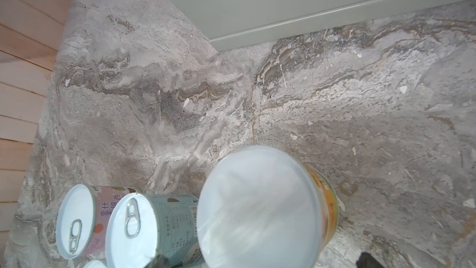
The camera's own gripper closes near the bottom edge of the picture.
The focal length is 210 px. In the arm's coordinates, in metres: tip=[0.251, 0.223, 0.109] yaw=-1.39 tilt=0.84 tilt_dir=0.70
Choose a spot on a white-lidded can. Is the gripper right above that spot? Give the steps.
White-lidded can: pixel (257, 222)
Where the gripper would land: (268, 259)
Offset right in the image ~ -0.005 m
Offset up in the image ~ 0.016 m
Image right, in the arm's axes = (cos(yaw), sin(yaw)) = (cos(-1.39), sin(-1.39)) = (0.180, -0.984)
Image up, in the arm's axes = (-sin(yaw), cos(yaw)) = (0.984, 0.180)
Move = offset right * image right + offset up * image up = -0.005 * (0.180, -0.984) + 0.016 * (0.984, 0.180) = (0.015, 0.008) m
Goal = tip + move = (0.251, 0.223) + (0.015, 0.008) = (0.266, 0.231) m
Length of the move = sqrt(0.015**2 + 0.008**2) = 0.017 m
Lined up (within 0.02 m)? 0.017 < 0.02, so yes
